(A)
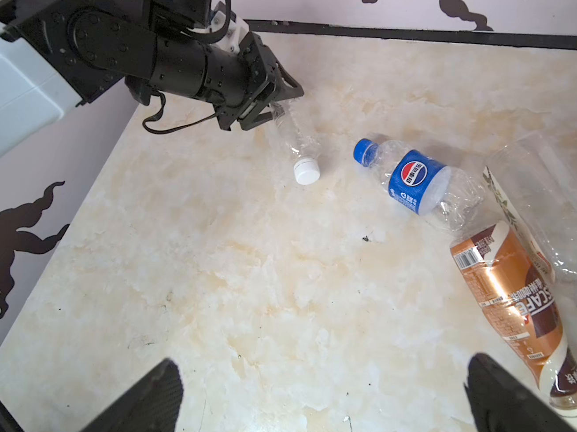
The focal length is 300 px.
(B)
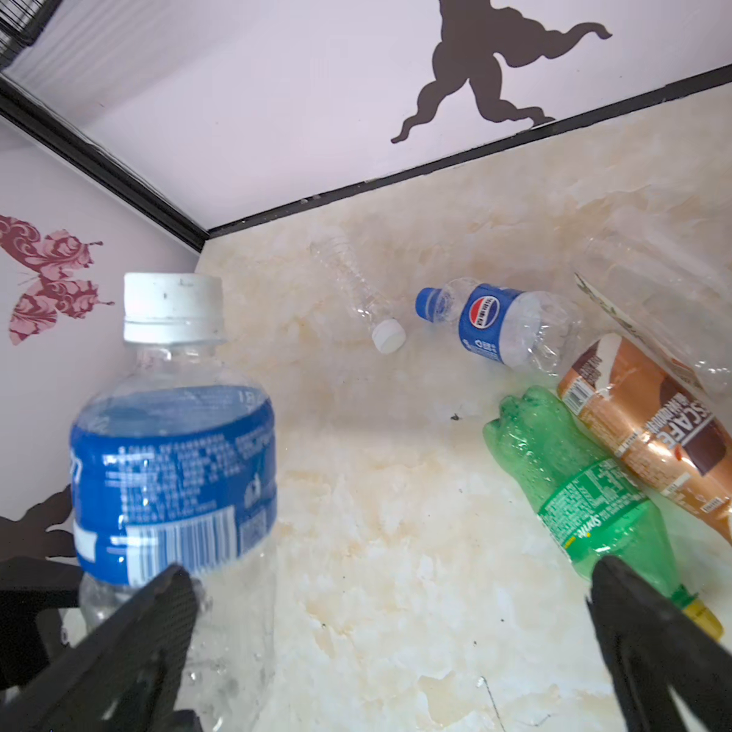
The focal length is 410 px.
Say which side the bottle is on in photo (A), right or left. right
